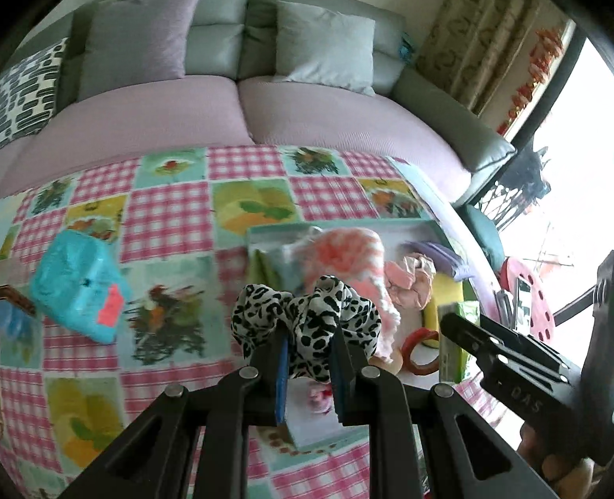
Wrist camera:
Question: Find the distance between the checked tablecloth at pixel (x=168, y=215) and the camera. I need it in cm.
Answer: 27.6 cm, roughly.

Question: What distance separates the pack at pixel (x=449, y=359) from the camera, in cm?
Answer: Maybe 14.4 cm.

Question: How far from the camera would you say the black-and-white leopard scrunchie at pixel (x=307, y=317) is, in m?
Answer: 0.103 m.

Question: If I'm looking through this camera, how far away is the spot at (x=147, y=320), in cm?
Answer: The spot at (x=147, y=320) sits about 20.0 cm away.

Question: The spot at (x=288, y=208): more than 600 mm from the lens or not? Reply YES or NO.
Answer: NO

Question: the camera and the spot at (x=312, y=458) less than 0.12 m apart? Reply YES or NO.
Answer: NO

